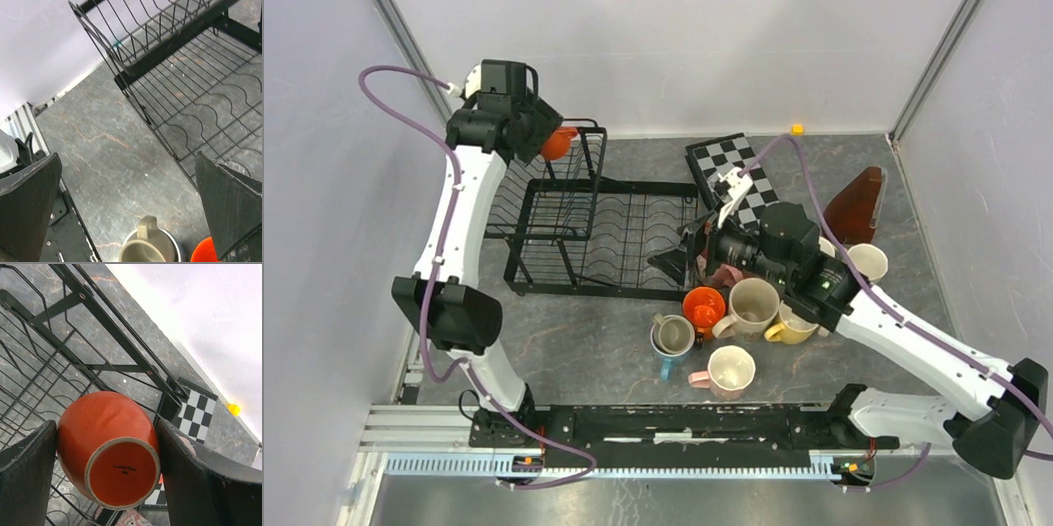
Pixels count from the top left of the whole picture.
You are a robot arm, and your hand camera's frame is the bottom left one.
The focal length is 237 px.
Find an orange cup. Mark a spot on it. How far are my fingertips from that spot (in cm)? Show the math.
Where the fingertips would meet: at (107, 425), depth ≈ 14.9 cm
Orange cup: at (108, 443), depth ≈ 10.7 cm
Forward = object depth - fingertip depth = 10.7 - 14.9 = -4.2 cm
Right of the fingertips ≈ 0.1 cm
Down from the fingertips ≈ 0.3 cm
Straight-line distance = √(forward² + right² + down²) = √((-4.2)² + 0.1² + 0.3²) = 4.2 cm
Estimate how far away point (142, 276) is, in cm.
47.0
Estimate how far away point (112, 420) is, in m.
0.12
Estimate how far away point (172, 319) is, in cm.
53.5
